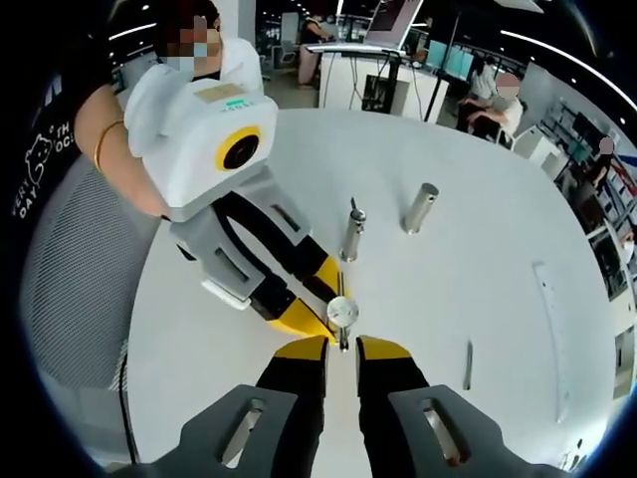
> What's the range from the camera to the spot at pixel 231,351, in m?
0.155 m or so.
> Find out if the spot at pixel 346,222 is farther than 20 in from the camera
no
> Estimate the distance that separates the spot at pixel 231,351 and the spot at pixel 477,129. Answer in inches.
It comes to 96.1 in.
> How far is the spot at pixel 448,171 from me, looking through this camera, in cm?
About 33.3 cm from the camera.
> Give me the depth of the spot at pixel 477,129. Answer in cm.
Approximately 154.0 cm.
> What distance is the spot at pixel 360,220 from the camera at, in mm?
Around 164 mm.
